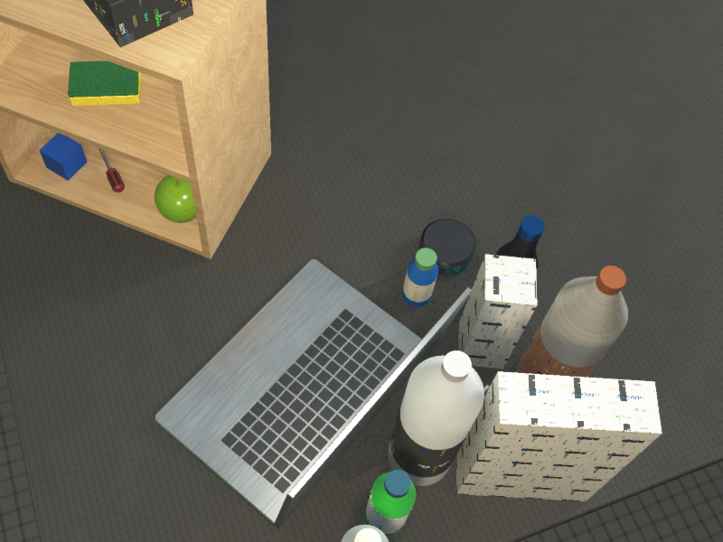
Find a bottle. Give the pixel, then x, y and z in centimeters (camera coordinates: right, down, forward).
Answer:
(578, 326), at (25.7, 6.6, 102.9)

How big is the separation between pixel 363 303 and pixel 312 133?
333mm

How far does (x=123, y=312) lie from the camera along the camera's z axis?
1.265 meters

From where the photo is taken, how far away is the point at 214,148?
115.5 centimetres

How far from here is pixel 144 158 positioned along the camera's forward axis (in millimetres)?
1152

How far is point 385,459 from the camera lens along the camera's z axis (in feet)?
3.884

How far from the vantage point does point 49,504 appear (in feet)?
3.687

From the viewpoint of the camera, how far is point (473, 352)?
1221 mm

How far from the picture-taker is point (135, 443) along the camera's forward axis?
1170mm

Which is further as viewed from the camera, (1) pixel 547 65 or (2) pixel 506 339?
(1) pixel 547 65

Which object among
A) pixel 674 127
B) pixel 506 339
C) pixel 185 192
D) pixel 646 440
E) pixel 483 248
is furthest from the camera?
pixel 674 127

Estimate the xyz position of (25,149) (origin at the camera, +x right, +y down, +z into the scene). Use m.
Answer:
(-0.521, -0.189, 1.350)

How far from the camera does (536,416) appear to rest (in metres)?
0.929

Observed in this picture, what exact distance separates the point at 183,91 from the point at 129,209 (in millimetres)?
396

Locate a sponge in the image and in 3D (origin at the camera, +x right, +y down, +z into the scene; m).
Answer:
[102, 84], at (-0.350, -0.253, 1.178)

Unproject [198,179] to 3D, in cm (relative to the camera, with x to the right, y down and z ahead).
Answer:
(-21.3, -12.0, 113.9)

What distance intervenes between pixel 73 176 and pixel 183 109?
1.381 ft

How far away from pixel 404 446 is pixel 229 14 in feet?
1.854

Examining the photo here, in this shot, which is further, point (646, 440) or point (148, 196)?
point (148, 196)
